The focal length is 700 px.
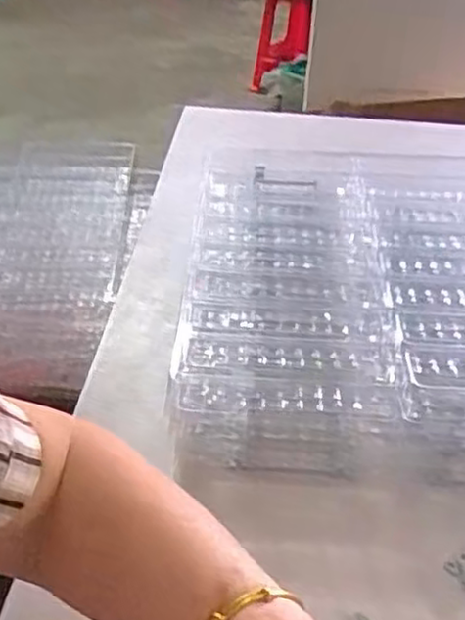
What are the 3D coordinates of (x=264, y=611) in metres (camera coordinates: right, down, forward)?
(0.015, 0.141, 0.311)

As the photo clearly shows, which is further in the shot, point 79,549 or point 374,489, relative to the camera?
point 374,489

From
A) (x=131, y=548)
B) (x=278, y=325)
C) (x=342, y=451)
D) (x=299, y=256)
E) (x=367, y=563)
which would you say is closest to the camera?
(x=131, y=548)

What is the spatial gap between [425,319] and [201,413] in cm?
21.7

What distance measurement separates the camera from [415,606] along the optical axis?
1.487ft

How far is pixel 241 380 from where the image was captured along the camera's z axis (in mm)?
539

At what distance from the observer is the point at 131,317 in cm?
72.8

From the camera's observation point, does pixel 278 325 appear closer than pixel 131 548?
No

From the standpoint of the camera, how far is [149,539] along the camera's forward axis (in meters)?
0.342

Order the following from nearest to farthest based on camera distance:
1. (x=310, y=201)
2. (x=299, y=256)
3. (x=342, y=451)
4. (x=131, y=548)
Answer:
1. (x=131, y=548)
2. (x=342, y=451)
3. (x=299, y=256)
4. (x=310, y=201)

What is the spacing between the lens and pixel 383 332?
23.40 inches

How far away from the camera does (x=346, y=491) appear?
0.533 metres

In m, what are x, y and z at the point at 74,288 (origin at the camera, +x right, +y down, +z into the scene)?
(-0.191, -0.023, 0.869)

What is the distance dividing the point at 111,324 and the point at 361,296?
25.3cm

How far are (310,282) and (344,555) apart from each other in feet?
0.877

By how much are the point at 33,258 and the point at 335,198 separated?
0.396 metres

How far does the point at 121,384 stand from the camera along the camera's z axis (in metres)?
0.633

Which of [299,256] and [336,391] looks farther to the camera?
[299,256]

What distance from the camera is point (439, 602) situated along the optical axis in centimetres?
45.6

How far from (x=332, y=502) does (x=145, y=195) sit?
28.19 inches

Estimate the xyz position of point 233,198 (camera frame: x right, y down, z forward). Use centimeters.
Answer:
(0.1, -11.7, 79.5)

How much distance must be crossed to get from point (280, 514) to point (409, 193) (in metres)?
0.426

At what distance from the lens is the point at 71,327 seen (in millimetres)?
851
